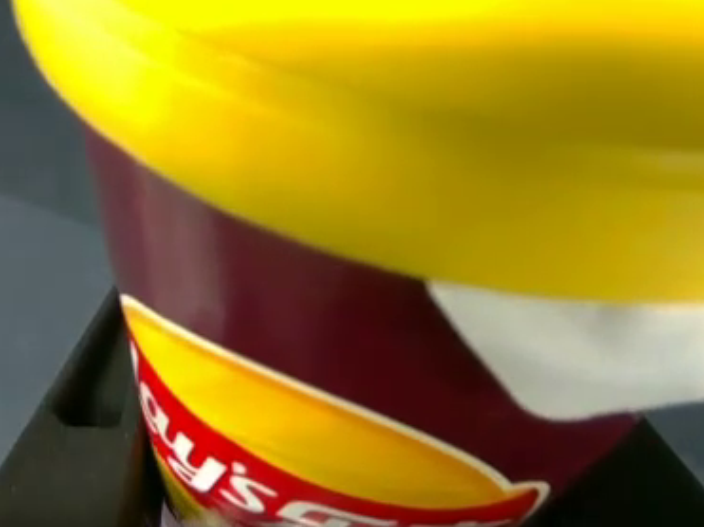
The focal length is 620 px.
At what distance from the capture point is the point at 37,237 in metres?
0.255

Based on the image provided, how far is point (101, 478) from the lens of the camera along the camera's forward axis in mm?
72

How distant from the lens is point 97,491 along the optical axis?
7.0cm

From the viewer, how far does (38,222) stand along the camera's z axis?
261mm

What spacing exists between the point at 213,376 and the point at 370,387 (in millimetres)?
15

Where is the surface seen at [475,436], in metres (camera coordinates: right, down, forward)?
(0.011, 0.016, 0.060)

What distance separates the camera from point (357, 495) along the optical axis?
0.065 metres

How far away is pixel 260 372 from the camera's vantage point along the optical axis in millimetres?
55

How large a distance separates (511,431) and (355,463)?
1.5 cm

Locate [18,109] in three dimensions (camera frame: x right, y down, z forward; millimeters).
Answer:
(-173, -80, 302)

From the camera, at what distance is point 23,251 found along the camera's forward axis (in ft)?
0.820

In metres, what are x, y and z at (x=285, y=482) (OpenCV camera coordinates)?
(-0.007, 0.023, 0.065)

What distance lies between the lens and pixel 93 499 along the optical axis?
0.069m

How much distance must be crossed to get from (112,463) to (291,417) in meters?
0.030

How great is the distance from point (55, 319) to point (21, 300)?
0.018m

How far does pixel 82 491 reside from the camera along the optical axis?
0.070 metres
